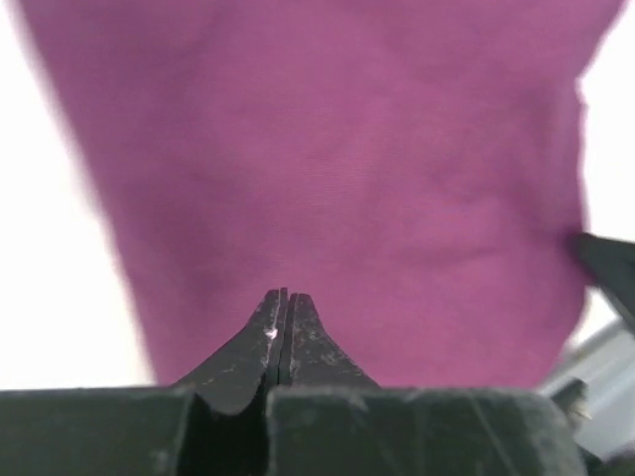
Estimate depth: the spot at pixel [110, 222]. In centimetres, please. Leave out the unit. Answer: 20
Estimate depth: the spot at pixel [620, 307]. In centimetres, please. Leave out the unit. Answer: 30
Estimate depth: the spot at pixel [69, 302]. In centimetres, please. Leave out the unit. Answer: 21
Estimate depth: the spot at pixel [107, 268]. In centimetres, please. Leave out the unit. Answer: 21
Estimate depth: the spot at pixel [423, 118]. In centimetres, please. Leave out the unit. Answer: 22
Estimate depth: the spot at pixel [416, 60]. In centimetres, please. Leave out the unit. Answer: 22
